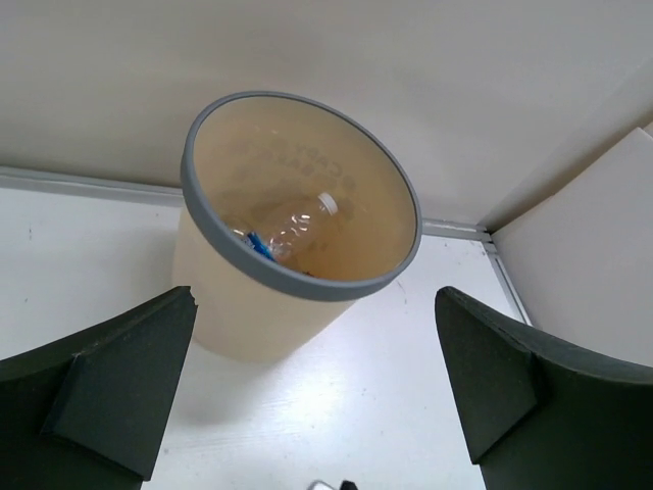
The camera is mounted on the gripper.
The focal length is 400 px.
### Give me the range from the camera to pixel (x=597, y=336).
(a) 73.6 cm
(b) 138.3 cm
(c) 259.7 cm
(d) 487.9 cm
a

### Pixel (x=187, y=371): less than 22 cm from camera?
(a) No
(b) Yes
a

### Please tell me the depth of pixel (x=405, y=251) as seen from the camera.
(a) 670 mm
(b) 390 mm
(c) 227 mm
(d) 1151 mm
b

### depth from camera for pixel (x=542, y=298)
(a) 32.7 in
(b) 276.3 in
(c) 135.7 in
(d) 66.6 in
a

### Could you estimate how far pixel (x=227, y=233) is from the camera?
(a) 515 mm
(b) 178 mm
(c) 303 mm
c

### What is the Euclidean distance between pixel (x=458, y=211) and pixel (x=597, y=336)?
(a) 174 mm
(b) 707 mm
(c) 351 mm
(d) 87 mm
c

